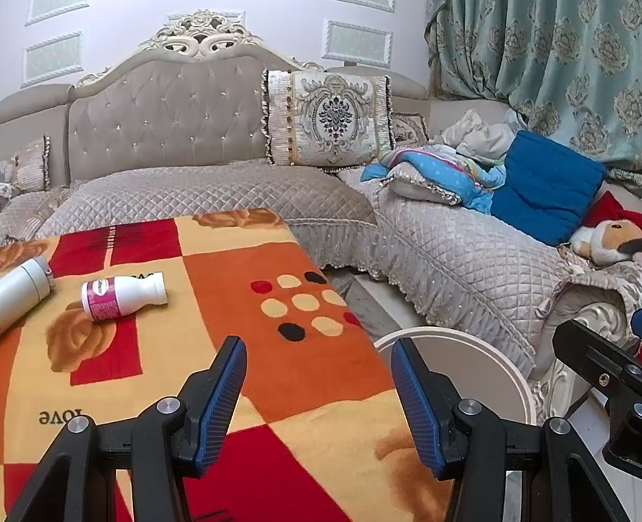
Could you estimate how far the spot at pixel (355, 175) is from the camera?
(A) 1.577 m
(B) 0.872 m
A
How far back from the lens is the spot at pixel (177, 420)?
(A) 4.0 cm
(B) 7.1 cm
B
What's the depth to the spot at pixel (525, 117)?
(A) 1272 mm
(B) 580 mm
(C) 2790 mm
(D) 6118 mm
A
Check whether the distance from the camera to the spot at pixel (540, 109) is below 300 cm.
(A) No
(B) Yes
B
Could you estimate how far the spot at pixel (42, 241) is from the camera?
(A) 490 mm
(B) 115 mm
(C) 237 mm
A
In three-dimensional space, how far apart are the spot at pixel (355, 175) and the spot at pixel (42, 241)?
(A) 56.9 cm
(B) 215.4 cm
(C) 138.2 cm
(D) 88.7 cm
C
